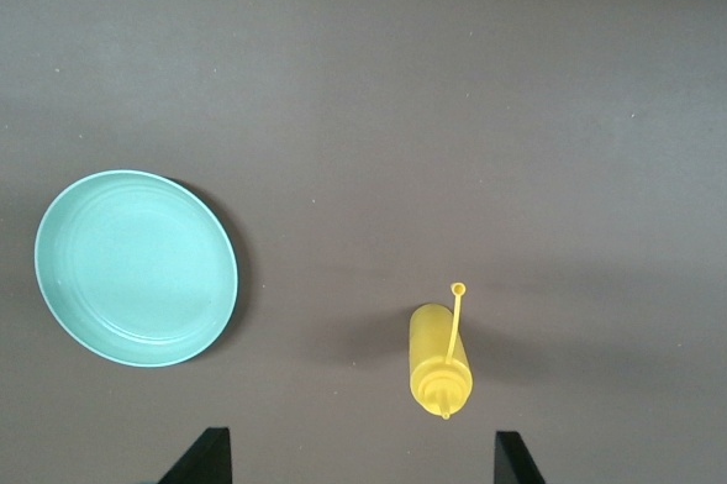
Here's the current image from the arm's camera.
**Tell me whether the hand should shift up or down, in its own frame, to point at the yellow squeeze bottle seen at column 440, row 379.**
down

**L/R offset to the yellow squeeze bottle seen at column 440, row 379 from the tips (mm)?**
44 mm to the right

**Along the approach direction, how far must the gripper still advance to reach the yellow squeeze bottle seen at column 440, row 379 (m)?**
0.188 m

